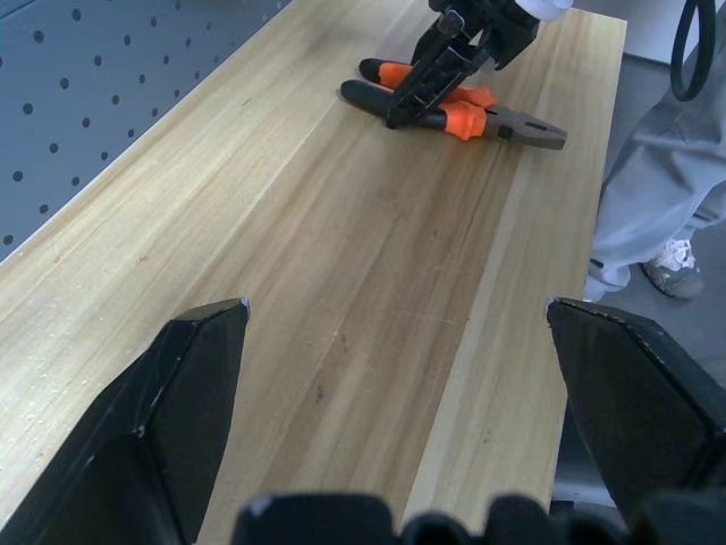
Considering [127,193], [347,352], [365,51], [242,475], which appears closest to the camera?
[242,475]

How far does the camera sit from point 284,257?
0.237m

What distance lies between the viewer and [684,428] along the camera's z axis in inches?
2.48

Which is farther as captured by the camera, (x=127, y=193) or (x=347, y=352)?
(x=127, y=193)

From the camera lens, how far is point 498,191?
0.914 ft

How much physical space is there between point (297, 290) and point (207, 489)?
15.3cm

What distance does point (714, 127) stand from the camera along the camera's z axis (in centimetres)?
67.7

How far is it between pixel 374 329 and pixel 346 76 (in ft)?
0.685

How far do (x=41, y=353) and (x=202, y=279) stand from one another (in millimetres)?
77

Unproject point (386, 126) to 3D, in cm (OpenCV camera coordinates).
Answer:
(1.7, -10.1, 30.5)

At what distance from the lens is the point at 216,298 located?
0.721 feet

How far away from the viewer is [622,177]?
803 millimetres

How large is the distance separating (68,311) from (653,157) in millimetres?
870

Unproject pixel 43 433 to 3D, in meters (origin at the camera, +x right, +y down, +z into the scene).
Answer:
(-0.130, 0.065, 0.181)

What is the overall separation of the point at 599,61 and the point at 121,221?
1.302 feet

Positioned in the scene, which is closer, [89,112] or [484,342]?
[484,342]

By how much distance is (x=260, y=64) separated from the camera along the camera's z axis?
1.078 ft

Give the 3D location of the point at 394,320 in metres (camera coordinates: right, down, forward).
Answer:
(0.016, 0.023, 0.221)

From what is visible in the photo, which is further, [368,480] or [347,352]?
[347,352]

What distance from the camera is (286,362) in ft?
0.672

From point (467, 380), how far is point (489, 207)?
0.113 m

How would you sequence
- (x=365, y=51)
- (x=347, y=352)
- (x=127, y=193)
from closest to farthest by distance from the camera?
(x=347, y=352), (x=127, y=193), (x=365, y=51)

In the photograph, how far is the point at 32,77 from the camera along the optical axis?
0.736ft
